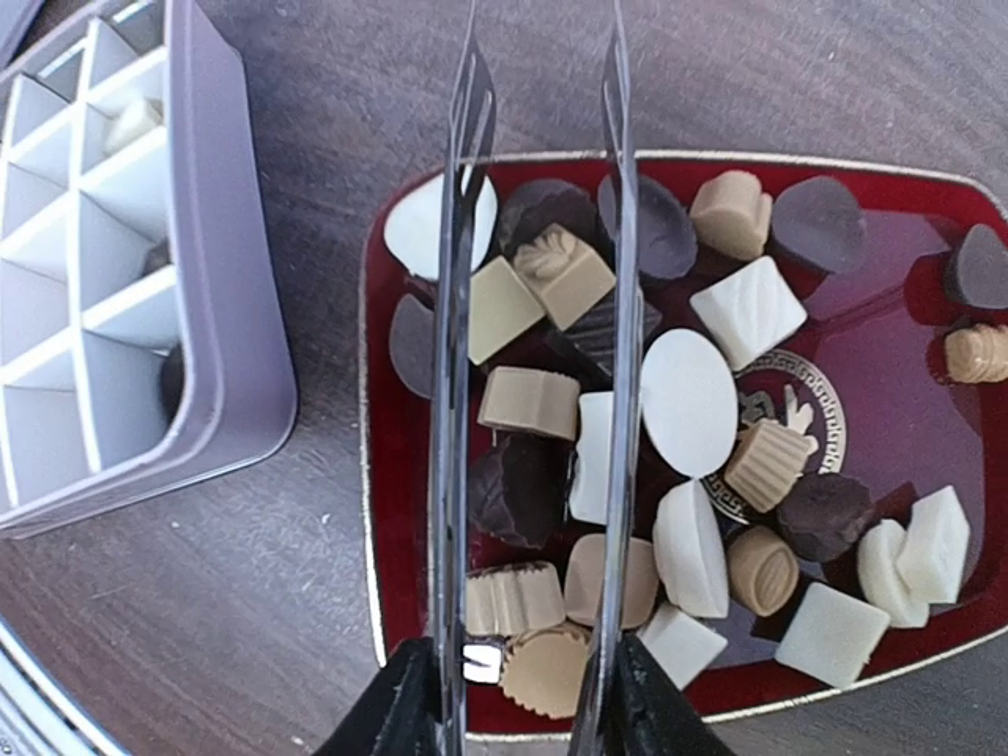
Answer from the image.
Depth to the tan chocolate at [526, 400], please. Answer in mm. 133 mm
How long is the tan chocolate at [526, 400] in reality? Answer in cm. 2.4 cm
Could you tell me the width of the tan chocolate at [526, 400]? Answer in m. 0.015 m
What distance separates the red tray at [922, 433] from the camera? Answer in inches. 5.8 in
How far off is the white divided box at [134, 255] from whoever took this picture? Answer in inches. 5.6 in
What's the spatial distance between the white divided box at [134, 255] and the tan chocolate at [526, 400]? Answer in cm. 13.6 cm
